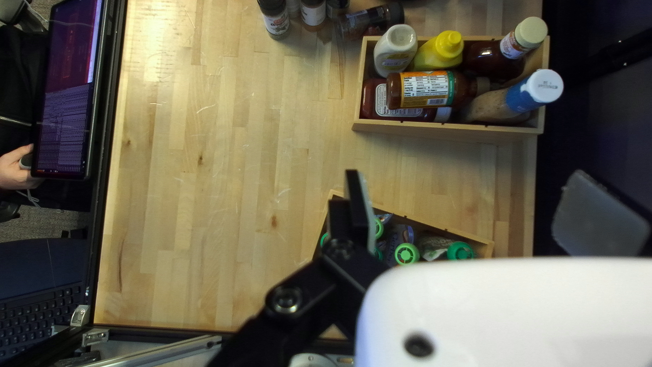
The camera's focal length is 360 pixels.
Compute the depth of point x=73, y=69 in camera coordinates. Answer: Looks like 26.5 inches.
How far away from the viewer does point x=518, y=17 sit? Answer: Looks like 25.7 inches.
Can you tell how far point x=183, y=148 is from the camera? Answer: Looks like 25.4 inches.
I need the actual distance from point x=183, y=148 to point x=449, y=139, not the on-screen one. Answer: Best guess: 18.6 inches.
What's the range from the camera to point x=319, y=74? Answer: The depth is 25.6 inches.
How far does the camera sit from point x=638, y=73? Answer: 25.2 inches from the camera.
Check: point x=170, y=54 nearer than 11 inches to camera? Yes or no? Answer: no
